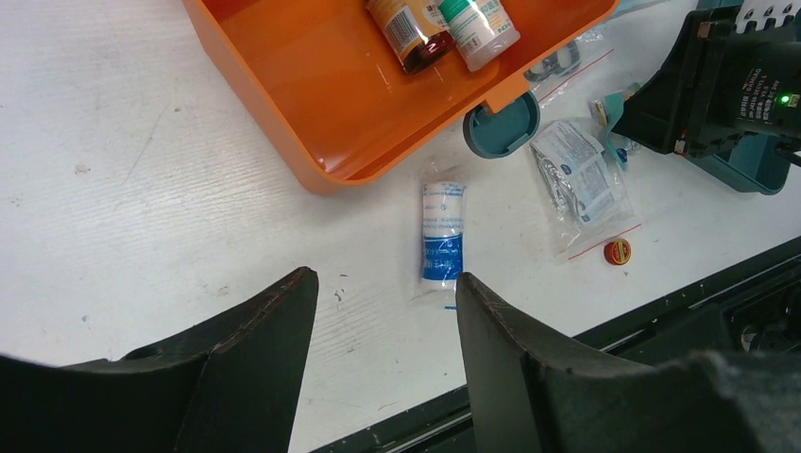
Operator: In gripper-forward terms, how far away is the small red cap from the tips?
Robot: 15 centimeters
Operator: If the gripper moves 16 centimeters in the direction it points, is it still short of the white bottle at (x=485, y=33), or not? Yes or no?
Robot: yes
Operator: how far sideways is the small red cap from the tool tip
Robot: right 21 centimeters
